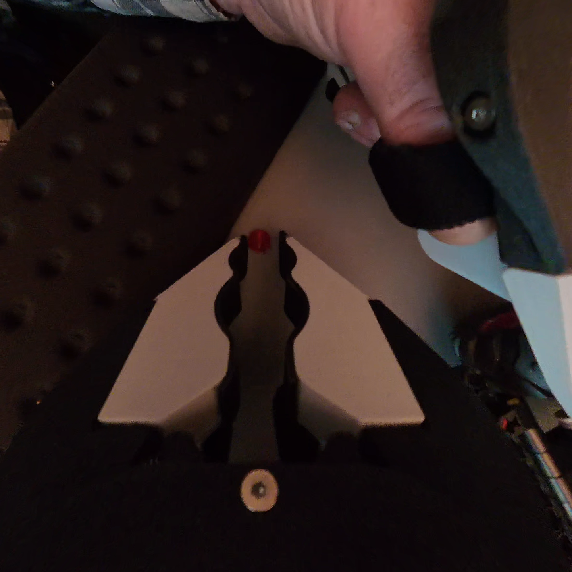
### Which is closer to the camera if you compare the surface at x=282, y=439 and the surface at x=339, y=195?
surface at x=282, y=439

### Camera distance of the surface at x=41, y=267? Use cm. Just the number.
11.6

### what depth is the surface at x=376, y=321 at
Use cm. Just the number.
9.0

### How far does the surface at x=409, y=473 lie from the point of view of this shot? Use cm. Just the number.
5.9

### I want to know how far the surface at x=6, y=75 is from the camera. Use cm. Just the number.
25.3

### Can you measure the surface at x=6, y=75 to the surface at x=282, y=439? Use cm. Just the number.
36.6

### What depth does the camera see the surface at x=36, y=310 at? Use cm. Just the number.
11.3

